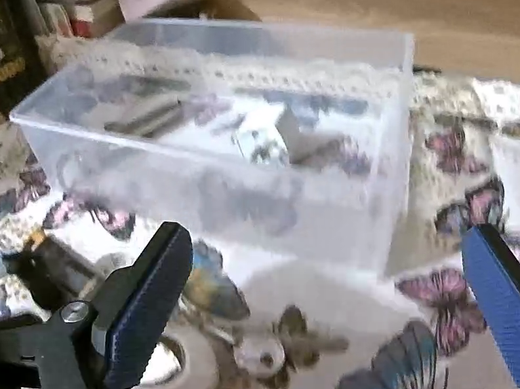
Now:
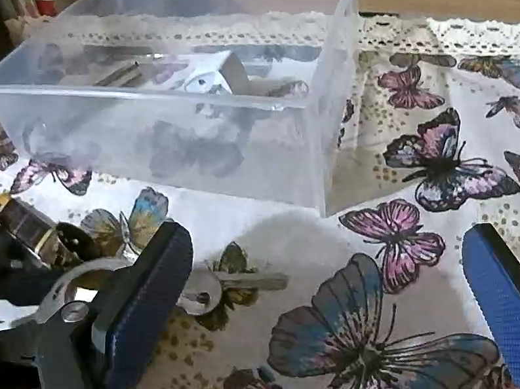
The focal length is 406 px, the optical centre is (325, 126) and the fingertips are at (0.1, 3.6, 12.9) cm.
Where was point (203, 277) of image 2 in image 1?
[264, 339]
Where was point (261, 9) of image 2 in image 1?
[308, 56]
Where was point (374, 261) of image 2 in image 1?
[428, 326]
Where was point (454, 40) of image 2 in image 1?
[496, 105]
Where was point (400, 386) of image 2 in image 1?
out of view
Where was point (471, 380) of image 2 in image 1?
out of view
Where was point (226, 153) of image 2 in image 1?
[280, 210]
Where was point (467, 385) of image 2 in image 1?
out of view
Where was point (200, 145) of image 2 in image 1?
[251, 197]
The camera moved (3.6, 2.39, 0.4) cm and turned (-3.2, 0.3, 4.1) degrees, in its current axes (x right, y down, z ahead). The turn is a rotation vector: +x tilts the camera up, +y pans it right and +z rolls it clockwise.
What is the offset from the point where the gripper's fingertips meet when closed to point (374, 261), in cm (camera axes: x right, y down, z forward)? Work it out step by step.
Same point in image 1: (428, 326)
Lens distortion: too large to triangulate
Estimated depth ≈ 19.0 cm
Right of the camera ≈ 2.4 cm
Down from the camera ≈ 6.6 cm
From the fingertips = (right, down, depth) - fingertips = (2.4, 6.6, 19.0) - (0.1, 3.6, 12.9) = (2.3, 3.0, 6.1) cm
Between the fingers? no
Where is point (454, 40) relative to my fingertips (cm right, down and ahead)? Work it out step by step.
Same point in image 1: (496, 105)
Lens distortion: too large to triangulate
Estimated depth ≈ 32.8 cm
Right of the camera ≈ 11.0 cm
Down from the camera ≈ -7.3 cm
From the fingertips = (right, down, depth) - fingertips = (11.0, -7.3, 32.8) - (0.1, 3.6, 12.9) = (10.9, -10.9, 19.9) cm
Between the fingers? no
